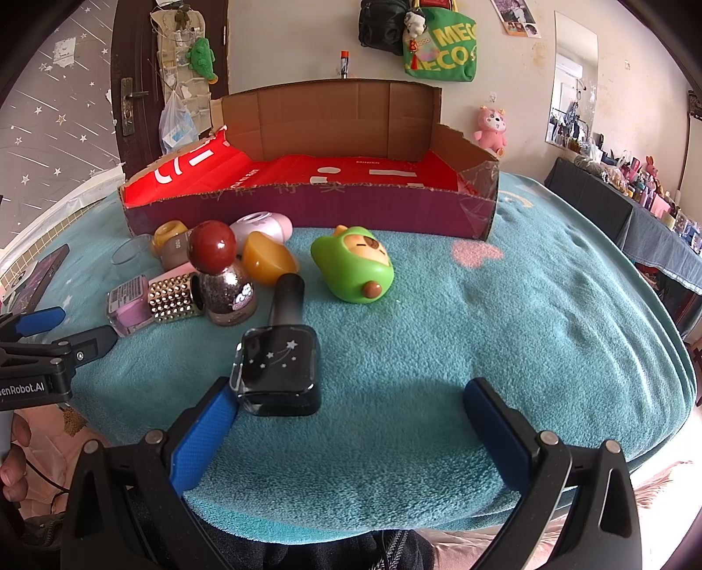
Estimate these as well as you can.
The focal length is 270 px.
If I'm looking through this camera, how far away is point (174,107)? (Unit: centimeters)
71.6
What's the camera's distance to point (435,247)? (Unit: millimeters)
194
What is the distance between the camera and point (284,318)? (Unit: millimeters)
121
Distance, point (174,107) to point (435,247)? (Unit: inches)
49.2
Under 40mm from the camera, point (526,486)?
No
